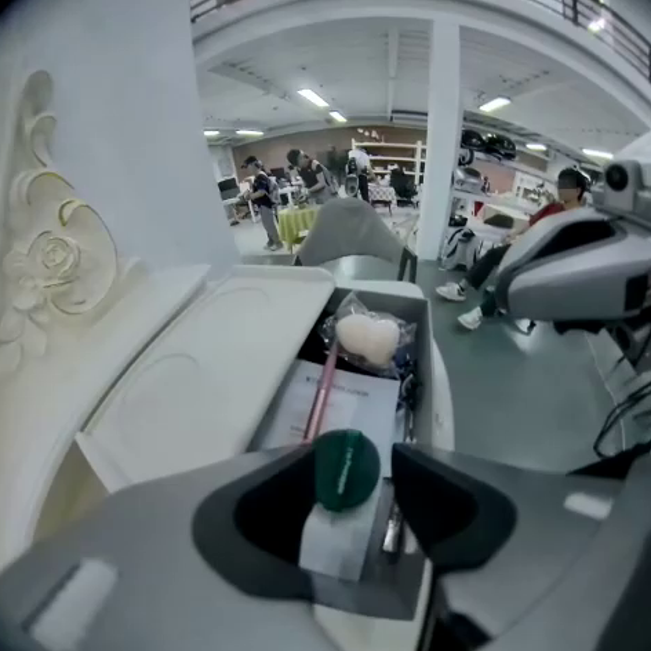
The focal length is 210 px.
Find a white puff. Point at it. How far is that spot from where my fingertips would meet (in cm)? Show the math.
Where the fingertips would meet: at (364, 436), depth ≈ 11.0 cm
White puff: at (370, 338), depth ≈ 17.6 cm
Ahead = object depth - fingertip depth = 17.6 - 11.0 = 6.6 cm
Right of the fingertips ≈ 0.9 cm
Down from the fingertips ≈ -5.6 cm
Total distance = √(ahead² + right² + down²) = √(6.6² + 0.9² + (-5.6)²) = 8.7 cm
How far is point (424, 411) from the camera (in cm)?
14.5
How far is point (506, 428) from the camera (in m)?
0.896
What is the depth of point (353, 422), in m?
0.164
